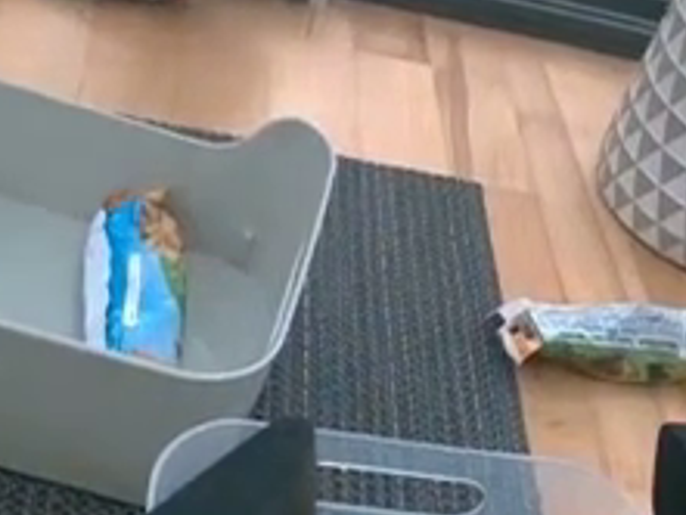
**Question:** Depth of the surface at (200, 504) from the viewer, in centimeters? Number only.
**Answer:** 8.2

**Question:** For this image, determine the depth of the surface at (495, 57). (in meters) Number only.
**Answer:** 0.624

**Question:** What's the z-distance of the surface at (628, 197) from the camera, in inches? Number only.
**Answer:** 20.3

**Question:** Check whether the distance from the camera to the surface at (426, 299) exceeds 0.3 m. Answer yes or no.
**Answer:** Yes

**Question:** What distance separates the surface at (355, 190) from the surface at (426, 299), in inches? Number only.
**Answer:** 3.0

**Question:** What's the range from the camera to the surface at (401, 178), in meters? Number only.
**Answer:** 0.510

